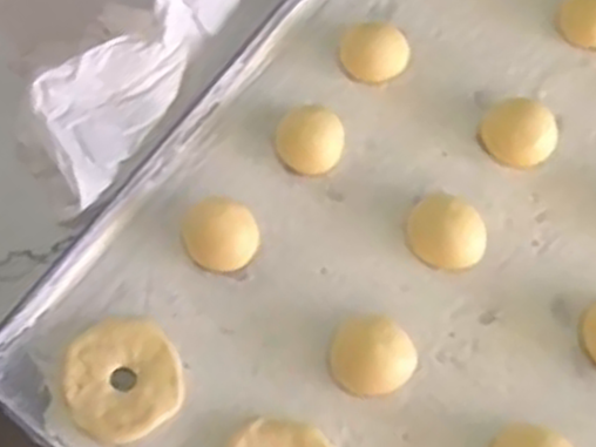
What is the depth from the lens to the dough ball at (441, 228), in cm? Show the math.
Edge pixels: (404, 232), (486, 232)
True span parallel to the image plane ≈ 4.4 cm
Apparent span = 486 - 404 = 82 px
Focal length ≈ 920 px
Distance from the camera = focal length * true span / apparent span = 920 * 4.4 / 82 = 49.4 cm
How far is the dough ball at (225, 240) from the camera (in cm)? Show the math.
Edge pixels: (181, 235), (260, 235)
True span parallel to the image plane ≈ 4.4 cm
Apparent span = 260 - 181 = 79 px
Distance from the camera = focal length * true span / apparent span = 920 * 4.4 / 79 = 51.2 cm
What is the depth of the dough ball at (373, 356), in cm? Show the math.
Edge pixels: (328, 356), (418, 357)
True span parallel to the image plane ≈ 4.6 cm
Apparent span = sqrt((418 - 328)^2 + (357 - 356)^2) = 90 px
Distance from the camera = focal length * true span / apparent span = 920 * 4.6 / 90 = 47.0 cm
